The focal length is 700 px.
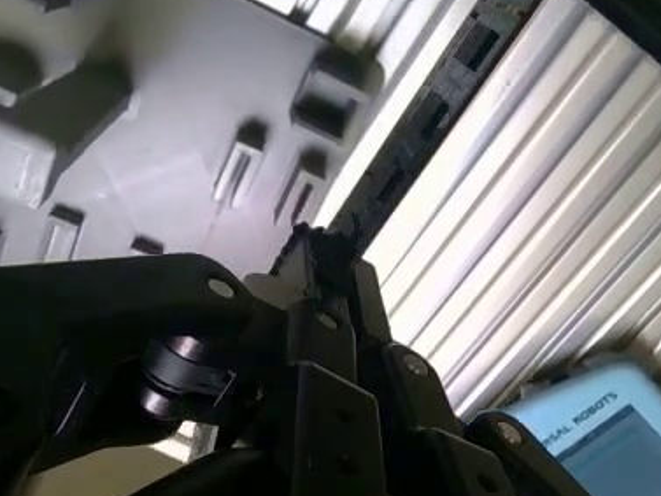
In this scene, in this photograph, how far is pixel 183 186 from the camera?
0.38 metres

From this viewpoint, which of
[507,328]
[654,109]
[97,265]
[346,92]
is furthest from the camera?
[507,328]

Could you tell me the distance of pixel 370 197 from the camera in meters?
0.16

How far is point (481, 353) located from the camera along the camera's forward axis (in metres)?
0.44

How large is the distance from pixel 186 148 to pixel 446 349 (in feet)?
0.66

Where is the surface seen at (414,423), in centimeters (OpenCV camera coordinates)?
(1.3, 2.7, 10.5)

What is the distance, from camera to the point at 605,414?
1.379ft

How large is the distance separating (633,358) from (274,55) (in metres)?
0.29

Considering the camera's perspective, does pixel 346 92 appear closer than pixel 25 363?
No

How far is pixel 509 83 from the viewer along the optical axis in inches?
14.69

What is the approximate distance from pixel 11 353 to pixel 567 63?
0.35m

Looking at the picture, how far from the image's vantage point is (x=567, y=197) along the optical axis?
0.40 m

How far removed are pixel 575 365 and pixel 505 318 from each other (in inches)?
2.32

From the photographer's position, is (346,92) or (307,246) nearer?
(307,246)

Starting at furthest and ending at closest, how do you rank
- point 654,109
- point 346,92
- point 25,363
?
point 654,109 → point 346,92 → point 25,363

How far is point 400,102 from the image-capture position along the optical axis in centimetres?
37.6

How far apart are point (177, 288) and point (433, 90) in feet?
0.25

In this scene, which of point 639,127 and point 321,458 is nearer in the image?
point 321,458

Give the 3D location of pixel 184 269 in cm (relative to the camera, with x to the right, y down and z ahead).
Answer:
(-2.3, 0.3, 10.9)

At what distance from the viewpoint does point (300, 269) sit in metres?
0.15

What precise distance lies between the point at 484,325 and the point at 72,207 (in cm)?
25.3

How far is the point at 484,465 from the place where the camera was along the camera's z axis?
95mm

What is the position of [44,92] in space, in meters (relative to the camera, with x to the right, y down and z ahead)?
(-0.116, -0.063, 0.284)
